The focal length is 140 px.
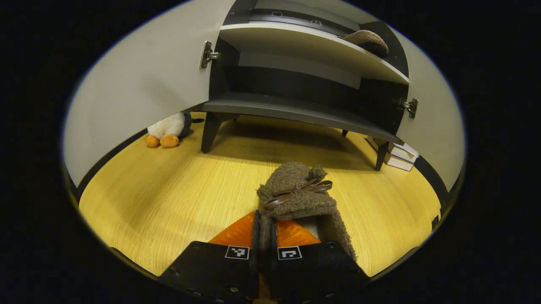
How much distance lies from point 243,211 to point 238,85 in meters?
0.438

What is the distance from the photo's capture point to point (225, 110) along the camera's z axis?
0.669 ft

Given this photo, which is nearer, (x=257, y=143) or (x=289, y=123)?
(x=257, y=143)

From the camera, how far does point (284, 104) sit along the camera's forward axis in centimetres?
26.0

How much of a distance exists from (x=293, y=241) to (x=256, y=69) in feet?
1.616

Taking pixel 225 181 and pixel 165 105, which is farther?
pixel 225 181

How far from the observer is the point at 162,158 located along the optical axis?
9.39 inches

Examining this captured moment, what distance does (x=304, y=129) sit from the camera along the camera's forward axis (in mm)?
469

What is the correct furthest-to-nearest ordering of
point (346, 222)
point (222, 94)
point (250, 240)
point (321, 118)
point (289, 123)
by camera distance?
point (289, 123)
point (222, 94)
point (321, 118)
point (346, 222)
point (250, 240)

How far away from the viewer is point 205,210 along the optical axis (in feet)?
0.519

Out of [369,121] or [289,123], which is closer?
[369,121]

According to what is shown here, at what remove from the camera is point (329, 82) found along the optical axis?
0.382 m

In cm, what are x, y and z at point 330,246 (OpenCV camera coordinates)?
(3.9, 6.8, 6.1)

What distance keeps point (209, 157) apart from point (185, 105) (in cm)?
14.5

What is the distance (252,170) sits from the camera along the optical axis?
0.248 metres

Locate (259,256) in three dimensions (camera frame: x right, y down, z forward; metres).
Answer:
(-0.007, 0.078, 0.066)

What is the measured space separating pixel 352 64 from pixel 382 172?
1.216 feet

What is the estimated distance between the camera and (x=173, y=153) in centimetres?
26.0

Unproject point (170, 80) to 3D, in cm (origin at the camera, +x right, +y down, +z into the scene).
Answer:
(-11.5, -9.6, 10.1)

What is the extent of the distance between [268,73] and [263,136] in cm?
24.8

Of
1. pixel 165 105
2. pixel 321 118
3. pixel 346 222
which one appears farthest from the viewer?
pixel 321 118

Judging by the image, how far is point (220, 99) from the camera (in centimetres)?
24.1

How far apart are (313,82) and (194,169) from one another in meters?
0.458
